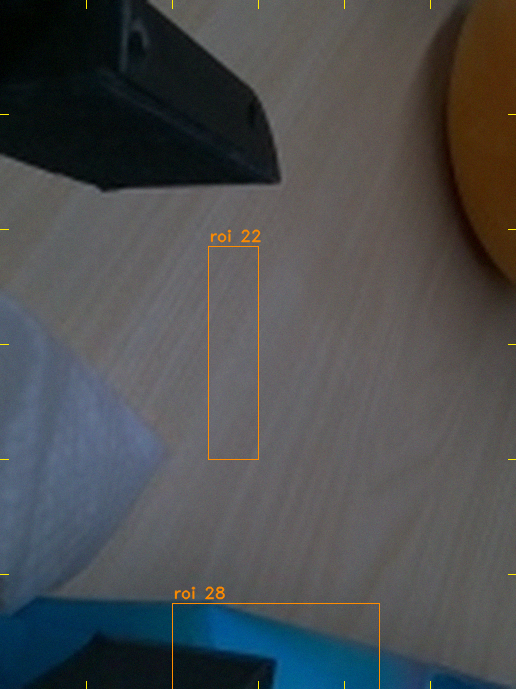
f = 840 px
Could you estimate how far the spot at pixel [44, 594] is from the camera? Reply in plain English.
The depth is 16.2 cm.
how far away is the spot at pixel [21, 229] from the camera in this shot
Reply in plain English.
18.5 cm.
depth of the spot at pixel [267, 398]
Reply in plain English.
It's roughly 23.1 cm from the lens.
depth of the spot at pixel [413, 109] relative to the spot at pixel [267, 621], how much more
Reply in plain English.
By about 14.7 cm.
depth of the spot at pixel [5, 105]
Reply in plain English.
Close to 7.2 cm.
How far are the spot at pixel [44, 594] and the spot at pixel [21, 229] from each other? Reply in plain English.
I get 7.8 cm.
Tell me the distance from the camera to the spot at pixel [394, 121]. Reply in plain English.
I'd estimate 29.1 cm.
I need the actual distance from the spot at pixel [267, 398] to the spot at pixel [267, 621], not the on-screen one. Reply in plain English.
Estimated: 8.5 cm.
